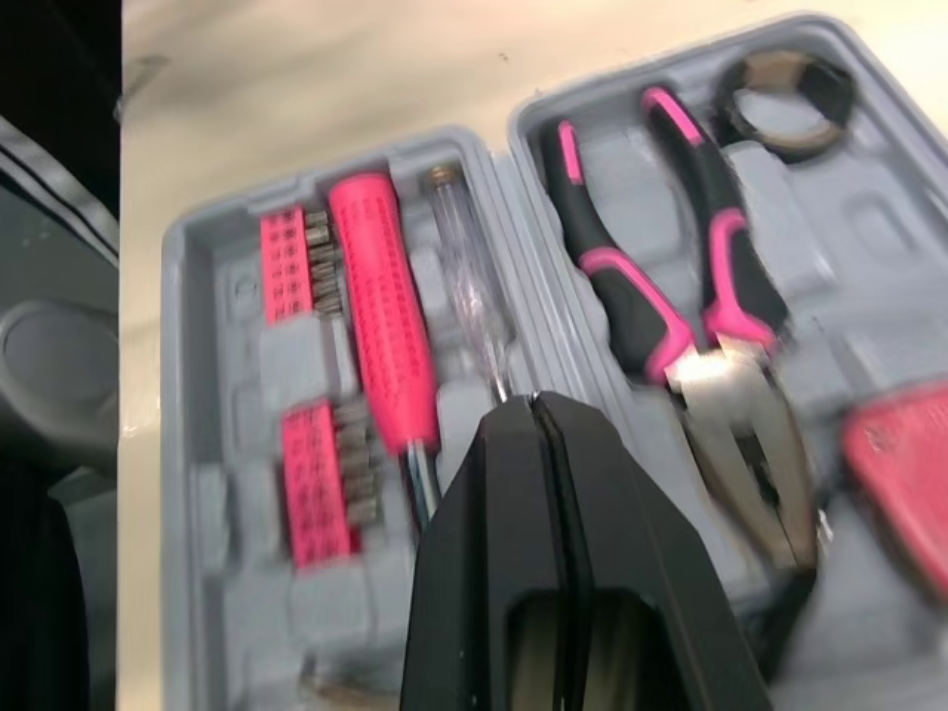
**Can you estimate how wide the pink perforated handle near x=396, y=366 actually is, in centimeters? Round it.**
2 centimeters

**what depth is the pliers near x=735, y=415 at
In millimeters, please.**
153 millimeters

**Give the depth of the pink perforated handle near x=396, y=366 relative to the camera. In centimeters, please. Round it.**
17 centimeters

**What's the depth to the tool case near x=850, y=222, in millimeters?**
175 millimeters

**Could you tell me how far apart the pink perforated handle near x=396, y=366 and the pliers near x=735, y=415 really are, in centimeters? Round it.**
9 centimeters

